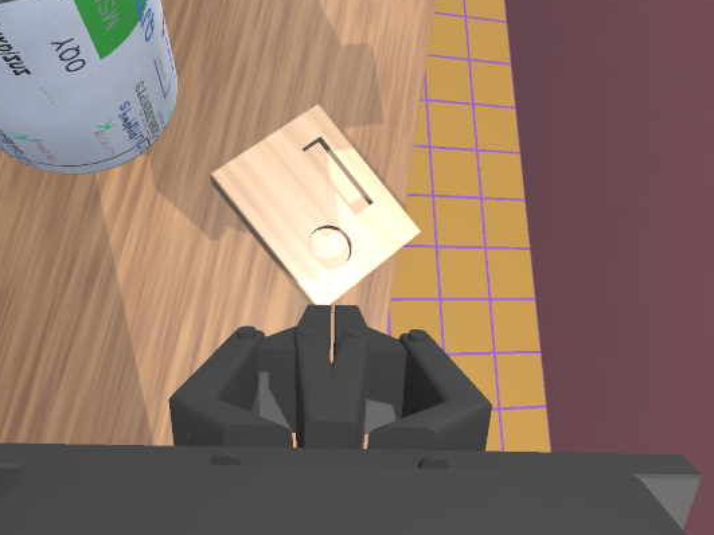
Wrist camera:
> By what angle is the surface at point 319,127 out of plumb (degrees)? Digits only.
90
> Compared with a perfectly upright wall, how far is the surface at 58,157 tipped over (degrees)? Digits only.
0
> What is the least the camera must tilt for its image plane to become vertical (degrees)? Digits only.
72
